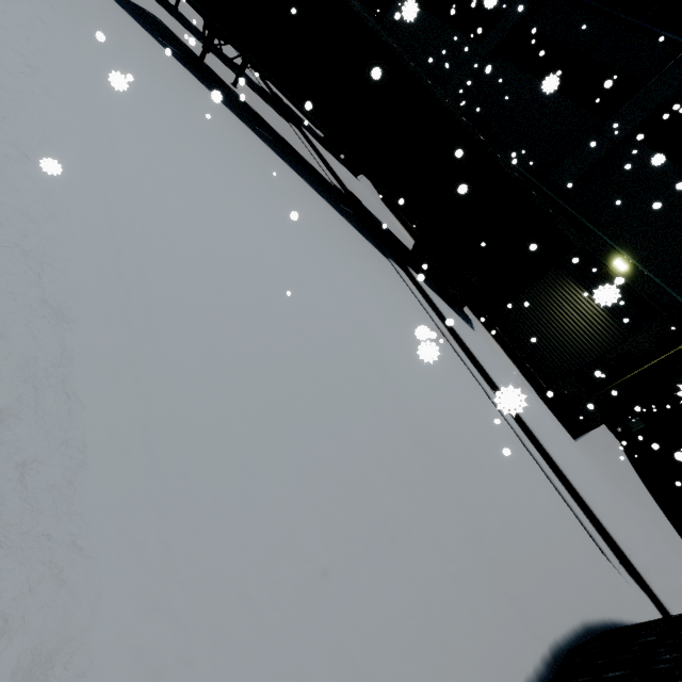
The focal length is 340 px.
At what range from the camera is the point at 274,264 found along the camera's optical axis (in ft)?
18.8

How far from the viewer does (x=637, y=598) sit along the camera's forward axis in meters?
6.45

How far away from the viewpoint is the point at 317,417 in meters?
3.95

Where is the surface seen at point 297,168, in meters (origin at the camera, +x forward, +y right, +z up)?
(11.12, -1.41, 5.61)

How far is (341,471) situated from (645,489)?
1698cm

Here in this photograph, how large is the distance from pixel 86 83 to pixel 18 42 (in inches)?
33.0

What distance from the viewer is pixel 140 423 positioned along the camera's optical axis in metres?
2.60

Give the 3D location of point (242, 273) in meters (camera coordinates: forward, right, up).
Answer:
(4.89, -1.41, 0.97)

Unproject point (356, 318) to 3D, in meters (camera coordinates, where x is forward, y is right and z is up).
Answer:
(6.50, 0.29, 0.44)

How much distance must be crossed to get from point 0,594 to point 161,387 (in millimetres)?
1532

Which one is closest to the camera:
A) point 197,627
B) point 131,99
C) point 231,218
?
point 197,627

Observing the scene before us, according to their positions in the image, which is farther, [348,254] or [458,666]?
[348,254]

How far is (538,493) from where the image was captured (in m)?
6.78

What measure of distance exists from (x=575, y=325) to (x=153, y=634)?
15812mm

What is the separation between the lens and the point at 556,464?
793cm

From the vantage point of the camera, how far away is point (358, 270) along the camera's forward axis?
847cm

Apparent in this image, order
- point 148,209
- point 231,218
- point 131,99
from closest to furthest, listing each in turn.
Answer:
point 148,209
point 231,218
point 131,99

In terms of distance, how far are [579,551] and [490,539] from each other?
10.1ft

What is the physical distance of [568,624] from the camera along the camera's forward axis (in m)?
4.57

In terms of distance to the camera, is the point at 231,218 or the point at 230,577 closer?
the point at 230,577

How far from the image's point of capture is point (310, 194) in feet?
33.2

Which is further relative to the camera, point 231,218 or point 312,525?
point 231,218

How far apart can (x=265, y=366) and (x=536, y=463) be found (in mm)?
7111
